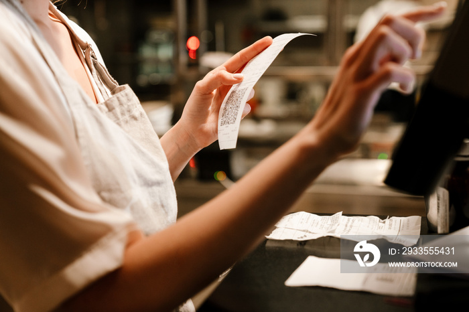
How long is the receipt on counter at (347, 227) physically? Measure in cm. 19.0 cm.
The beige apron at (121, 147) and the receipt on counter at (347, 227): which is further from the camera? The receipt on counter.
